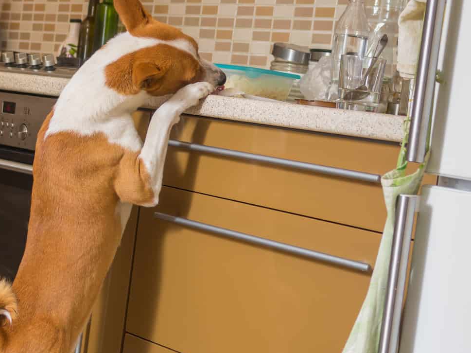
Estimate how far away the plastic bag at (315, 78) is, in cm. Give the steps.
Edges: (322, 56), (321, 100)
Actual size ~ 9.8 cm
Size in pixels = sqrt((322 - 321)**2 + (100 - 56)**2) = 44 px
Focal length ~ 810 px
Depth = focal length * actual size / size in pixels = 810 * 9.8 / 44 = 180.4 cm
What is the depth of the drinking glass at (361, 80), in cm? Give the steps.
Edges: (361, 56), (361, 110)
Actual size ~ 10.7 cm
Size in pixels = 110 - 56 = 54 px
Depth = focal length * actual size / size in pixels = 810 * 10.7 / 54 = 160.5 cm
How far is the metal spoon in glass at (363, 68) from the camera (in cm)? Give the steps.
Edges: (387, 35), (340, 99)
Actual size ~ 15.7 cm
Size in pixels = sqrt((387 - 340)**2 + (99 - 35)**2) = 79 px
Depth = focal length * actual size / size in pixels = 810 * 15.7 / 79 = 161.0 cm
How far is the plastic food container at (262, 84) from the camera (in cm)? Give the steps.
Edges: (215, 65), (300, 79)
Actual size ~ 19.4 cm
Size in pixels = sqrt((300 - 215)**2 + (79 - 65)**2) = 86 px
Depth = focal length * actual size / size in pixels = 810 * 19.4 / 86 = 182.7 cm
